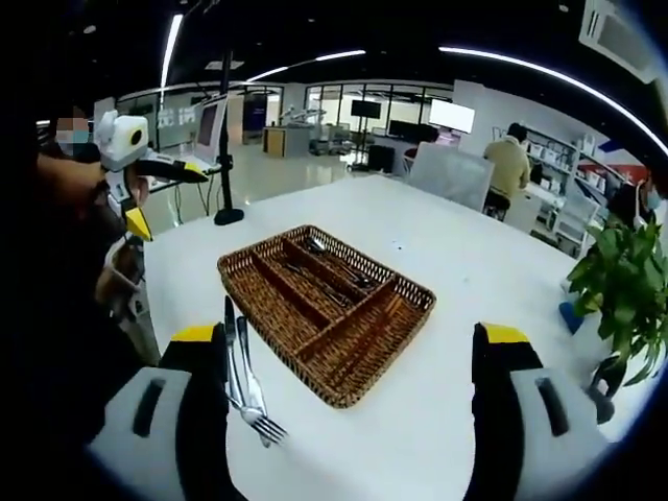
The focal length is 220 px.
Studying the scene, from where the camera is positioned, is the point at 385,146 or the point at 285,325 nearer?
the point at 285,325

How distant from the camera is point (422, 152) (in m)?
1.124

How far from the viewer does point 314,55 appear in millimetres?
3981

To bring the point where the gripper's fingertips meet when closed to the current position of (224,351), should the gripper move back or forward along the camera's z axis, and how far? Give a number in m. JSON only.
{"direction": "back", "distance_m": 0.048}

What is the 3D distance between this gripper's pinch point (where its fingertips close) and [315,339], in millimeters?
182

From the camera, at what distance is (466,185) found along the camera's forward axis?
98.8 centimetres

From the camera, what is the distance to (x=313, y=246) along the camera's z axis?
1.677 ft

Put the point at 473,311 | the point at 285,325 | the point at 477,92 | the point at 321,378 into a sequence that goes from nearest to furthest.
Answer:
the point at 321,378, the point at 285,325, the point at 473,311, the point at 477,92

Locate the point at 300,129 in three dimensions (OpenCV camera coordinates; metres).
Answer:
(-1.085, -2.430, 4.771)

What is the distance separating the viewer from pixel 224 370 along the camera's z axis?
71 mm

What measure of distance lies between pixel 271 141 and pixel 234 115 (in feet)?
5.474

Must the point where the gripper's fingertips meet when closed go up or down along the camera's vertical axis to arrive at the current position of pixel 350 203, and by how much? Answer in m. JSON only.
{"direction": "up", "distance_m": 0.169}

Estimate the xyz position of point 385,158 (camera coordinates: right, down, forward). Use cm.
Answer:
(81.7, -152.8, 432.3)

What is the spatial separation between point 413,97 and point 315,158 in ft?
10.056

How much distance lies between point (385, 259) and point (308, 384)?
0.366 m

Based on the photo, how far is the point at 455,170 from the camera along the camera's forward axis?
101.5 centimetres

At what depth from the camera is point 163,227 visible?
189.3 centimetres

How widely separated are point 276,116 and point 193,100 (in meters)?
2.570

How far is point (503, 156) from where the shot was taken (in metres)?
1.645

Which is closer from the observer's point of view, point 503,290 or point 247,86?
point 503,290

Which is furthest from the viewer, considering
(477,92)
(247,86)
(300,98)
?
(300,98)

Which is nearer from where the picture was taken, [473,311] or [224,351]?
[224,351]

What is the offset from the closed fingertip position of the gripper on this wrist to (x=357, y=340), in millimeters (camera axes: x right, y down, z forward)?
(7, 117, 193)

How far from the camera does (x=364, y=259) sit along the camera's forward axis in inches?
18.02

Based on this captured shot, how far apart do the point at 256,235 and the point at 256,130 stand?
6179 millimetres

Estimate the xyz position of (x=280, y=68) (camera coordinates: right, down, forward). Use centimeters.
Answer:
(-175.2, -438.4, 451.9)

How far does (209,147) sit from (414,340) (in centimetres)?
84.0
